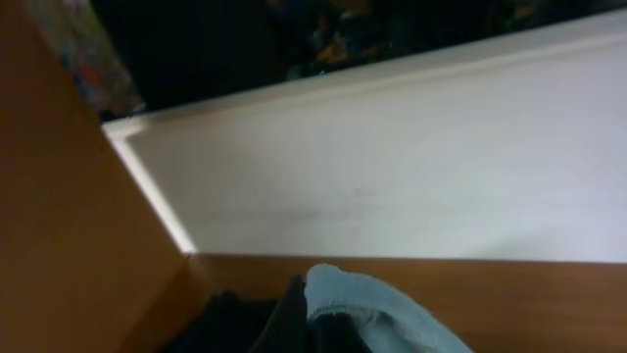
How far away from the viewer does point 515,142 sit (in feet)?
1.524

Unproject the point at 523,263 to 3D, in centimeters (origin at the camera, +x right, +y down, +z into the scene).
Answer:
(37.8, 15.5, 57.0)

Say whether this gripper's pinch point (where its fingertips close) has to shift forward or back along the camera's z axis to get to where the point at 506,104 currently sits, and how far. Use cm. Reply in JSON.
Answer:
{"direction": "forward", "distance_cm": 34.5}

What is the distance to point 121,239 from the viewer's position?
69.5 centimetres

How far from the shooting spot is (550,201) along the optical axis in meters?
0.499

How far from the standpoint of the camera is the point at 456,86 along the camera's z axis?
44.7 centimetres

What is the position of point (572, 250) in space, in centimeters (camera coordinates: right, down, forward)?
(43.9, 12.4, 53.6)

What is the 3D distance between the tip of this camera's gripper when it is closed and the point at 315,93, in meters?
0.457

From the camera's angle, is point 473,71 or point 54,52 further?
point 54,52

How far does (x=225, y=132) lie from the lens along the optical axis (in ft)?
2.021

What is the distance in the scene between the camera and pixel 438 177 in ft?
1.753

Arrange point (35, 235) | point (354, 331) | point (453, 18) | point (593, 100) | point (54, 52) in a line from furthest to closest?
point (54, 52)
point (35, 235)
point (453, 18)
point (593, 100)
point (354, 331)

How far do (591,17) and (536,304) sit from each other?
16.48 inches

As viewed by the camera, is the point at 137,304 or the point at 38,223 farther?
the point at 137,304

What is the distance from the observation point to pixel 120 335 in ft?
2.231

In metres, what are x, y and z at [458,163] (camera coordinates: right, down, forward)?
(0.230, -0.023, 0.510)

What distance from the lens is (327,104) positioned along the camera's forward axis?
521mm

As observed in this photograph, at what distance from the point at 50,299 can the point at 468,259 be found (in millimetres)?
775

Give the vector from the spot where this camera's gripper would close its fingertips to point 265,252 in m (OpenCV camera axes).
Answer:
(-0.123, 0.153, 0.697)

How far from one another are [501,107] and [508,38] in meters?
0.091

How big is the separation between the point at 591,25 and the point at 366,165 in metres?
0.346

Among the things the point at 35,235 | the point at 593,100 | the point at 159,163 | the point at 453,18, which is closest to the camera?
the point at 593,100

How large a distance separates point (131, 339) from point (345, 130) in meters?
0.640

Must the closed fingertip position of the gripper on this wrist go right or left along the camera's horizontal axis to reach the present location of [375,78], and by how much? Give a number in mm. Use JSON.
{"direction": "right", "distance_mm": 93}

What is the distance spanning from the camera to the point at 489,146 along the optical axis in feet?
1.572

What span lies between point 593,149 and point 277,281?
60.4cm

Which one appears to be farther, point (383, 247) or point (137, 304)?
point (137, 304)
